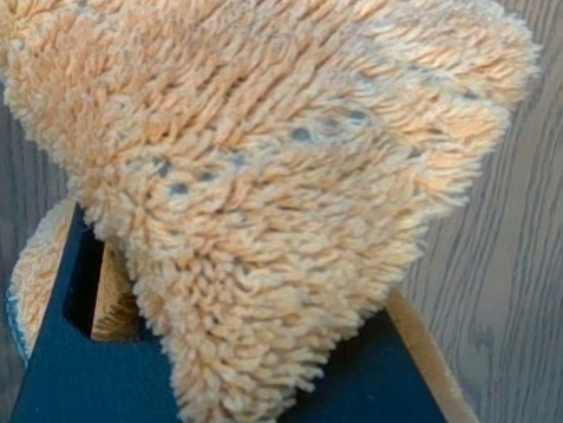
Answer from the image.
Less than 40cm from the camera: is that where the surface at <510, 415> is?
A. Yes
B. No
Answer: B. No
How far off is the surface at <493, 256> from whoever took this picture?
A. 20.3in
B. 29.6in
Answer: A. 20.3in
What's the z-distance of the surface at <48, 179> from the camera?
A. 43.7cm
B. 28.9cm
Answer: A. 43.7cm
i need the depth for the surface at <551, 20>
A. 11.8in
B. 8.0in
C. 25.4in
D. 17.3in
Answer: D. 17.3in
